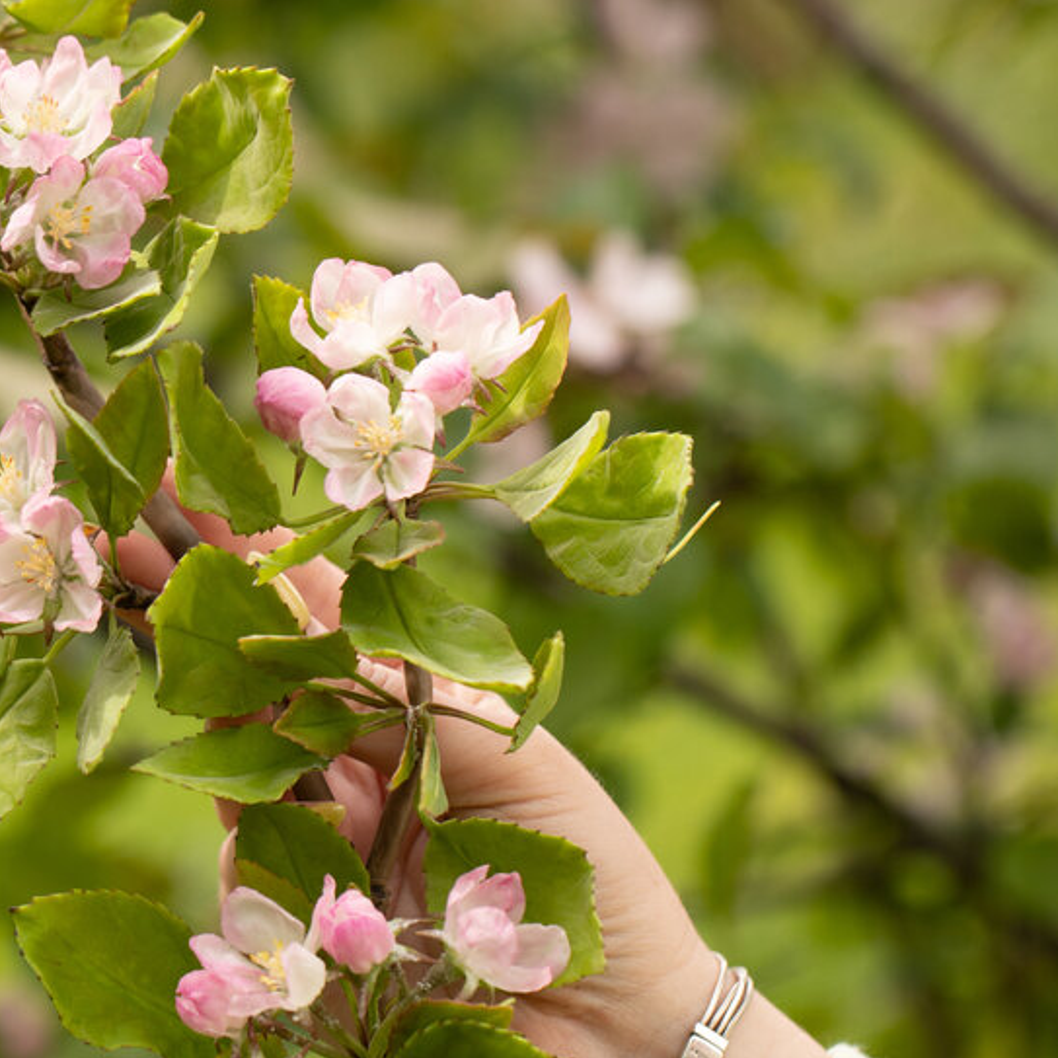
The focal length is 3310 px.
The cluster of blossoms at [353, 947] sits 53.5 cm from the camera.
Point [69, 123] sits 54.4 cm from the camera.
The camera depth at point [414, 382] is 54.0 cm.
From the viewpoint of this photo, point [10, 203] is 54.8 cm away.
